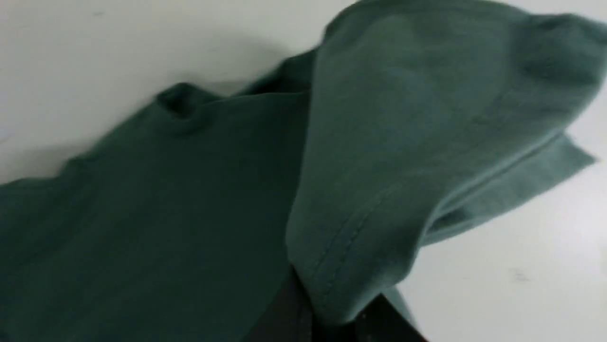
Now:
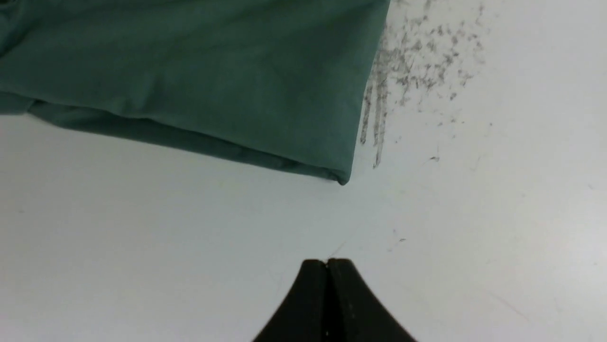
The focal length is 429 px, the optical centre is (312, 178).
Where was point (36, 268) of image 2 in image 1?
out of view
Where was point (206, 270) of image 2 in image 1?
out of view
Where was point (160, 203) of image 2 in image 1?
out of view
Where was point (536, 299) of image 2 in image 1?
out of view
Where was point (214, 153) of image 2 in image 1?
out of view
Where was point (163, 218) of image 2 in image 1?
out of view
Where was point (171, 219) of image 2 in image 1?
out of view
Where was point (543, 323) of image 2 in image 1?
out of view
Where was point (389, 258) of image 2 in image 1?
out of view
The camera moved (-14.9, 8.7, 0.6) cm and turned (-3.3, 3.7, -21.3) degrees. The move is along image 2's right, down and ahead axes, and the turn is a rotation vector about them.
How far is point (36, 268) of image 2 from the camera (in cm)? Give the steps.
In image 1: out of view, so can't triangulate
Estimated depth ≈ 36.0 cm
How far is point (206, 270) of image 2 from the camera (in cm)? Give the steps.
In image 1: out of view, so can't triangulate
Estimated depth ≈ 35.5 cm
